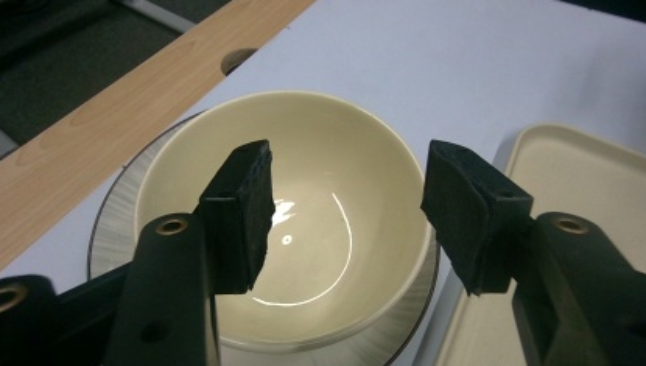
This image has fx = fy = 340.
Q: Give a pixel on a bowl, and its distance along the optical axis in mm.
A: (321,229), 208 mm
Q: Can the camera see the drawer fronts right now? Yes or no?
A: no
